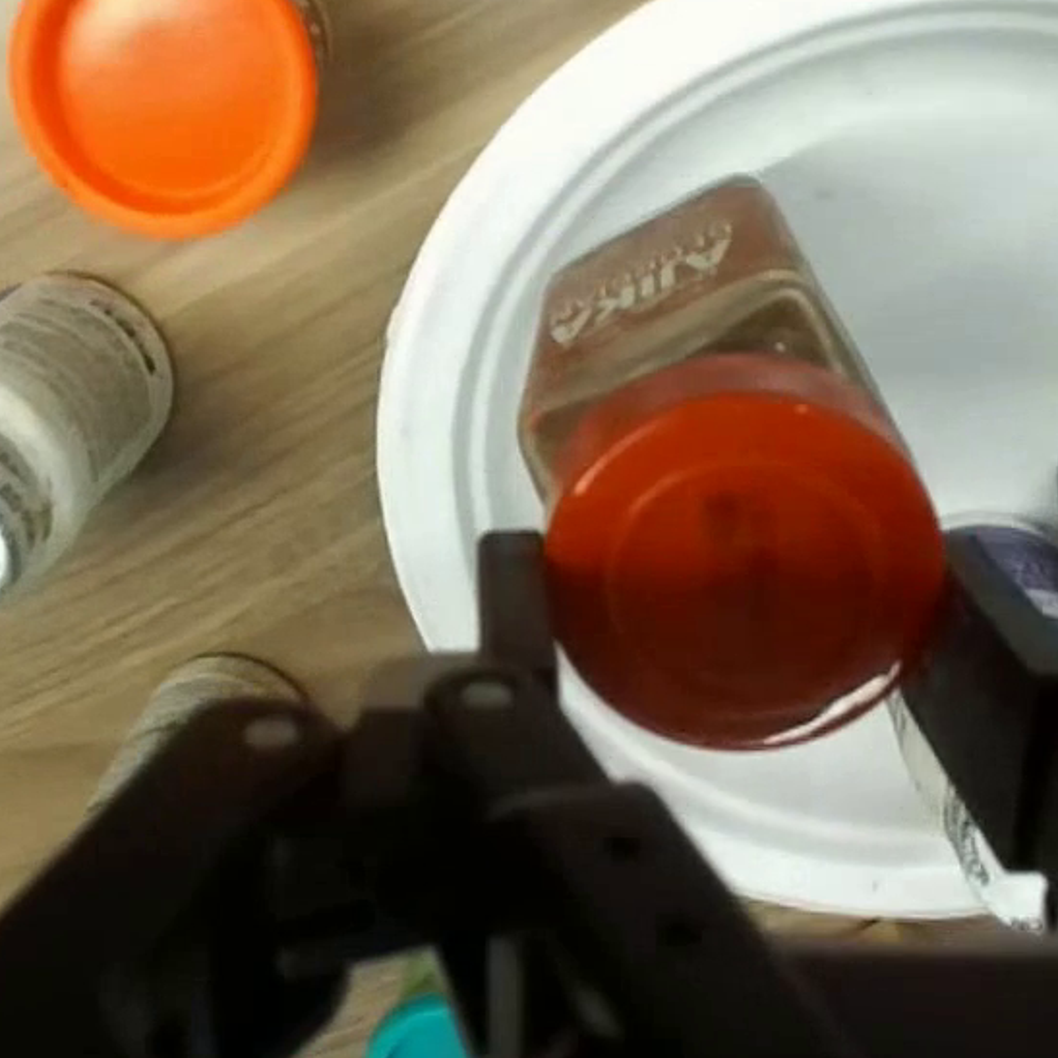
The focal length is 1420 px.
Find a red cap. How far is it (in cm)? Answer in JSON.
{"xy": [751, 529], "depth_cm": 15.0}
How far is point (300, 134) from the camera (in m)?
0.234
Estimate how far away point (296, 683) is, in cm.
33.8
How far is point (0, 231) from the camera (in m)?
0.303
